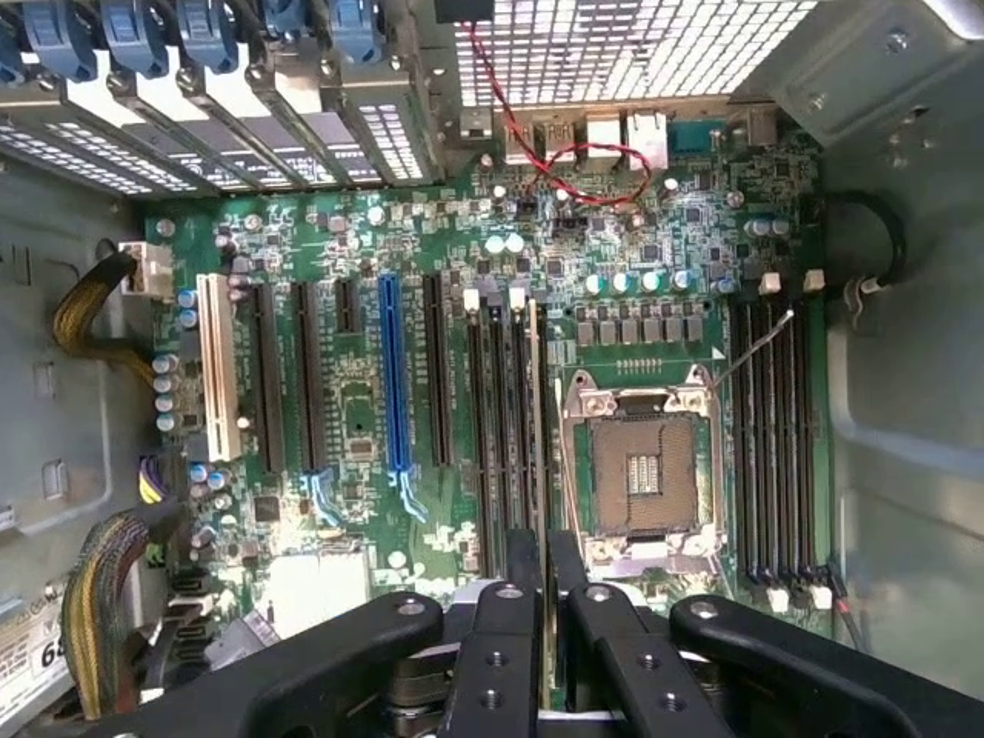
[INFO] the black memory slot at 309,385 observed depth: 28.1 centimeters
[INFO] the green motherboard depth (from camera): 28.8 centimeters
